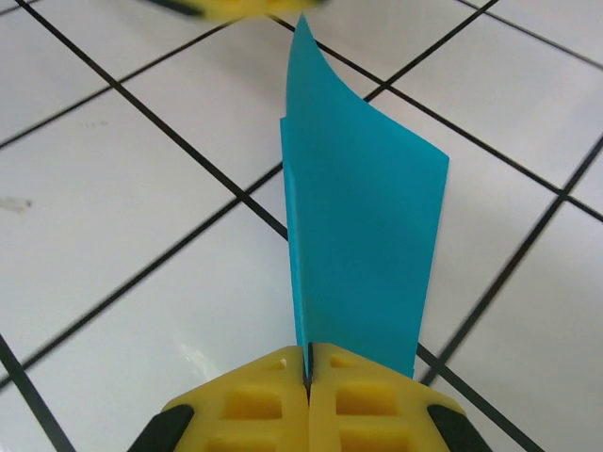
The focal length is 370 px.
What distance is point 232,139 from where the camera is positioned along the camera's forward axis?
17.5 cm

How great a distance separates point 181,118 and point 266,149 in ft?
0.153

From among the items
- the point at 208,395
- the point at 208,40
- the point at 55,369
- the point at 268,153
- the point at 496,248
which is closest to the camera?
the point at 208,395

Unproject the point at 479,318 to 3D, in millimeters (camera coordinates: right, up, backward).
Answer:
(65, -32, -135)

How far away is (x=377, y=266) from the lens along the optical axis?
14.1cm

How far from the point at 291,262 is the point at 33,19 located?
225mm

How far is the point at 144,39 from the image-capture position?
0.694 ft

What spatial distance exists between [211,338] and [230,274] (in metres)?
0.025

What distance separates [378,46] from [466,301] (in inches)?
6.01

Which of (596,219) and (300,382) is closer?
(300,382)

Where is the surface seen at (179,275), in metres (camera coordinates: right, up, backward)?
(-0.046, -0.017, -0.141)

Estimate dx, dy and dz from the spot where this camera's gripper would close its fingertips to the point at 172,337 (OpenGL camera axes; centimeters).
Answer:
(-4.7, -0.3, -3.6)

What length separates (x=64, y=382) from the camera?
4.78 inches

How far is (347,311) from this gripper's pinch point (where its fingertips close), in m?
0.038

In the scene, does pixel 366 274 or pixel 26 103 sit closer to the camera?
pixel 366 274

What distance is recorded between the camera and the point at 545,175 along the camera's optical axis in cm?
16.9

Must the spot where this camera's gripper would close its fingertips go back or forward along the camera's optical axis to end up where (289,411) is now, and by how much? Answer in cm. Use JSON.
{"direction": "back", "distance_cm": 3.1}

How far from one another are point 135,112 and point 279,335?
0.131 m

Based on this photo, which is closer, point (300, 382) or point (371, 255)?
point (300, 382)

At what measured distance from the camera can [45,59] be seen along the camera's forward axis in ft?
0.659

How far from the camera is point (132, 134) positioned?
17.5cm

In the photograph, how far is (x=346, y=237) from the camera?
0.144 m

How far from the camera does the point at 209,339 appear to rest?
130mm

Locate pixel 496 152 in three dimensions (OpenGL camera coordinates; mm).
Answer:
(92, 37, -175)

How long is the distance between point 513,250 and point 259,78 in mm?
147

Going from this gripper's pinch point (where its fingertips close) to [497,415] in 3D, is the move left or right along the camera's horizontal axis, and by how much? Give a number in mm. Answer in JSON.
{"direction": "right", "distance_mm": 61}

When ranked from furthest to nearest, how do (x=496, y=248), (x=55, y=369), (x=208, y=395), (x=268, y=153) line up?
(x=268, y=153) → (x=496, y=248) → (x=55, y=369) → (x=208, y=395)
